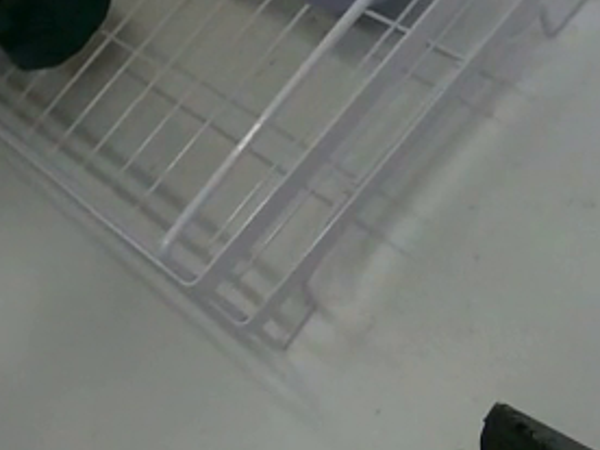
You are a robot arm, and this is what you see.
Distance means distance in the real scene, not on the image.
Between the point at x=59, y=109 and the point at x=175, y=205, the distance is thirteen centimetres.
From the viewpoint of this photo, the point at x=575, y=231 is forty-two centimetres away.
The depth at the point at x=194, y=105 is fifty-four centimetres.
distance from the point at x=575, y=231 to the point at x=216, y=146 is roughly twenty-one centimetres
The point at x=216, y=146 appears at a camera distance of fifty-two centimetres.
Looking through the camera, the point at x=14, y=296 is about fifty-three centimetres away.
